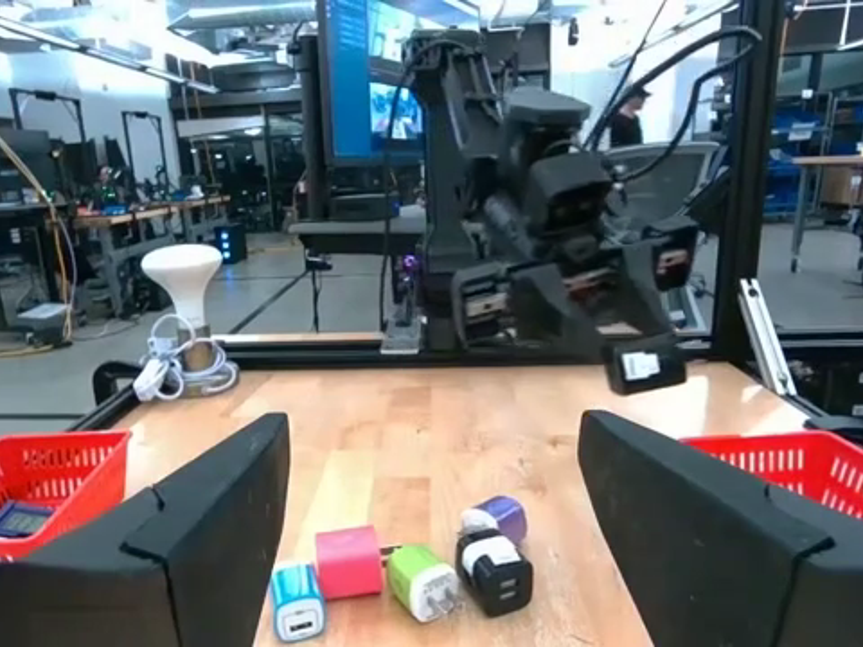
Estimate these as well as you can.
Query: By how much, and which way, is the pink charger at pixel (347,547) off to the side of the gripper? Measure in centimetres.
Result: It comes to 3.1 centimetres to the left.
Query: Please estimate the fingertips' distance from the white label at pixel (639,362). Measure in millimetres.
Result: It's 293 millimetres.
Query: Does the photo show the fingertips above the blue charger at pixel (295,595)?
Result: Yes.
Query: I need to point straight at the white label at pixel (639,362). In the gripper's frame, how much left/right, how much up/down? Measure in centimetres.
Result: The in-plane displacement from the gripper axis to the white label at pixel (639,362) amounts to 15.0 centimetres to the right and 8.6 centimetres down.
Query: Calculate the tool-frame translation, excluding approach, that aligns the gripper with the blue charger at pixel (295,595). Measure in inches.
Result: Aligning the claw with the blue charger at pixel (295,595) in the end effector's frame takes 2.3 inches to the left and 8.2 inches down.
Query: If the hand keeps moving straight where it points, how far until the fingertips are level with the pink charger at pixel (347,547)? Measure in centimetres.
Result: It's 20.4 centimetres.
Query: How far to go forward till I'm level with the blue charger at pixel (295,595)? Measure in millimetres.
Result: The blue charger at pixel (295,595) is 169 millimetres ahead.
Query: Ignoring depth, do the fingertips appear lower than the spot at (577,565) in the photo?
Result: No.
